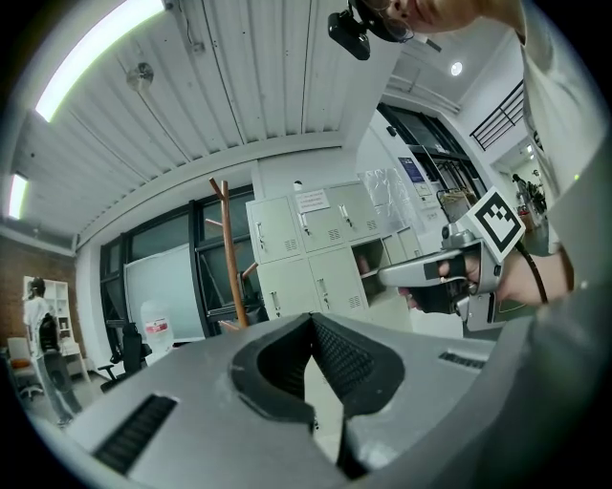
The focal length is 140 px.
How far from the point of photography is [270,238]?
0.903 meters

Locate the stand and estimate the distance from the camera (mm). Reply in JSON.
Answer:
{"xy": [230, 251], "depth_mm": 469}

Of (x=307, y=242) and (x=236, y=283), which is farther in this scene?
(x=307, y=242)

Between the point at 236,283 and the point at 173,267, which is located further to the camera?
the point at 173,267

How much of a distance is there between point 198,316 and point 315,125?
2.801 metres

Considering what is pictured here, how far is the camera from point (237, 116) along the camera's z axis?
1122 millimetres

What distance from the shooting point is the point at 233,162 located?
58.33 inches

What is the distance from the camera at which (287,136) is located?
5.101 ft

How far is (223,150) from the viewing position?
57.13 inches

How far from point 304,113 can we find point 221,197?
5.074ft

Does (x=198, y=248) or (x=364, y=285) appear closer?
(x=364, y=285)

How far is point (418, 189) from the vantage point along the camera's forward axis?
1.639m

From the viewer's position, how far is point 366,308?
0.840 m

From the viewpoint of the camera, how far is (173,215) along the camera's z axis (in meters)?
1.676

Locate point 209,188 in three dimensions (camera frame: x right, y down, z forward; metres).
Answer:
(-1.279, -0.716, 1.621)

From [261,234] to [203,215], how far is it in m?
1.544

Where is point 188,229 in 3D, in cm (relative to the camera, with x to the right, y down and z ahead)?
(-150.7, -16.9, 153.3)

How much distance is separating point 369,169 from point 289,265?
1644 millimetres
